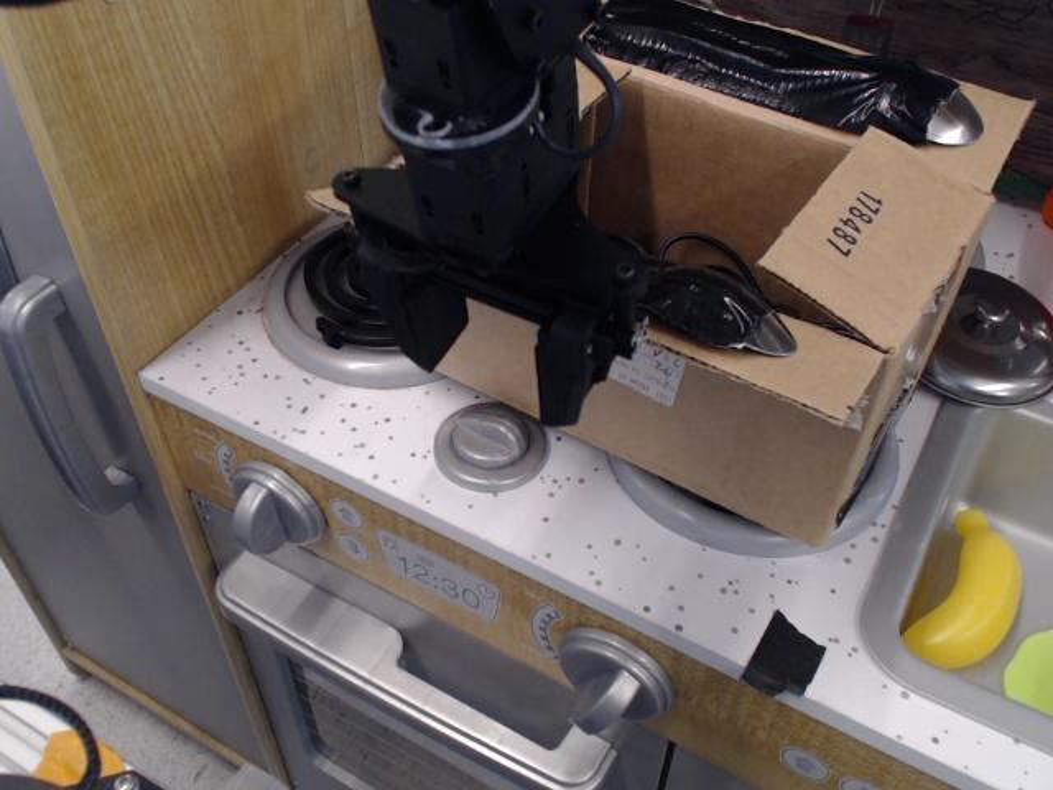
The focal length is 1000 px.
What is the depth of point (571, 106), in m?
0.270
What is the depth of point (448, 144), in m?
0.233
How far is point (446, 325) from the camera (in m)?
0.335
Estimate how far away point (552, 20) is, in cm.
22.5
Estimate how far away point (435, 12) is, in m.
0.213
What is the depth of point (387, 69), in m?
0.237
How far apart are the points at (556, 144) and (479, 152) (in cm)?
4.1
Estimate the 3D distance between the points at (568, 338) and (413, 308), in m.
0.062
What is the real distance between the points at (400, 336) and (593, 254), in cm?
8.2
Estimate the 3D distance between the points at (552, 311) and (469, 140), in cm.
6.4
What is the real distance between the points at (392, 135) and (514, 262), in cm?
4.9
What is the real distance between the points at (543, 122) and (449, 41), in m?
0.048
